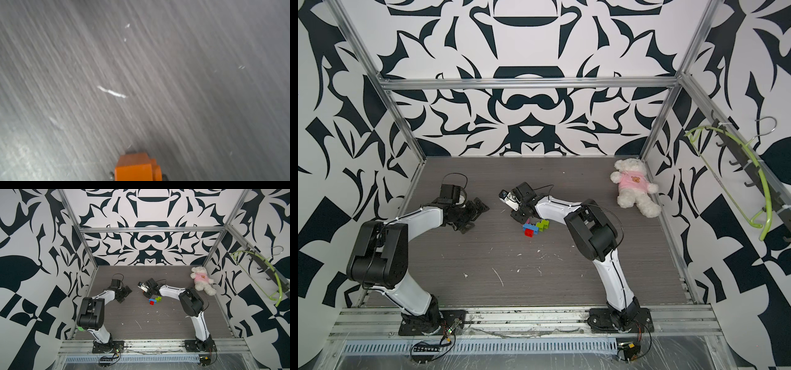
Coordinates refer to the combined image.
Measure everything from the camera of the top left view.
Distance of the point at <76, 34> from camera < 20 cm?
Yes
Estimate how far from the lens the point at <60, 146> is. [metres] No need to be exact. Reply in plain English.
In this image, the depth of the point at <60, 146> is roughly 0.10 m.
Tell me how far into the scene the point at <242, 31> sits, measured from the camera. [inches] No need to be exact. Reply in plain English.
The camera sees the point at <242, 31> at a depth of 5 in.
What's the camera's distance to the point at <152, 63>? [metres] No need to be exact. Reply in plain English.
From where the picture was taken, the point at <152, 63> is about 0.12 m away.
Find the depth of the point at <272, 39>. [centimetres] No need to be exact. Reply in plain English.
The point at <272, 39> has a depth from the camera of 14 cm.
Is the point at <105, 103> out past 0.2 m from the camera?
No
